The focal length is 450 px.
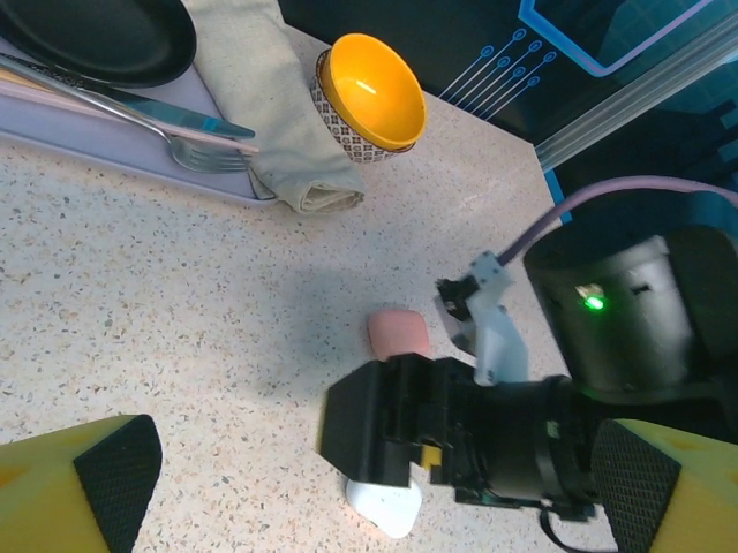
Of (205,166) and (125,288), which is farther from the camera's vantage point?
(205,166)

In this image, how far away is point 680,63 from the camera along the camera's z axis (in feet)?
2.125

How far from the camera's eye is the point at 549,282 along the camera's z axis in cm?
16.0

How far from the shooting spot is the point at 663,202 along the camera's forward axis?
15.7 cm

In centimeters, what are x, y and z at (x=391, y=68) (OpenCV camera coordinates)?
(2.2, -20.2, 43.6)

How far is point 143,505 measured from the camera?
0.091m

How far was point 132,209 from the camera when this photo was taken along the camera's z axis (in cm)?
30.3

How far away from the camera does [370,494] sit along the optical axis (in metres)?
0.316

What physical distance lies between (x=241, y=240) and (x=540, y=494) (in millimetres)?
260

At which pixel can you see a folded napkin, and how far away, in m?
(277,128), 0.386 m

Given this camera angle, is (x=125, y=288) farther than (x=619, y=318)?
Yes

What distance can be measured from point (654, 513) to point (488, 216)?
0.543m

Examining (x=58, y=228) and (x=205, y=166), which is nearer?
(x=58, y=228)

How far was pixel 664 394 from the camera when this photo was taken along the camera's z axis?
156 mm

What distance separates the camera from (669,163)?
67.2cm

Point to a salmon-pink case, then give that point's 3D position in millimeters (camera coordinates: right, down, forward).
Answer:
[398,332], at (25, 48, 380)

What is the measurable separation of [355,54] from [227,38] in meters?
0.115

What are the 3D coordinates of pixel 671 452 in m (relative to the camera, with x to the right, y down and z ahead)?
(0.048, 0.028, 0.071)

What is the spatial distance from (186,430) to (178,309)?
0.254 ft
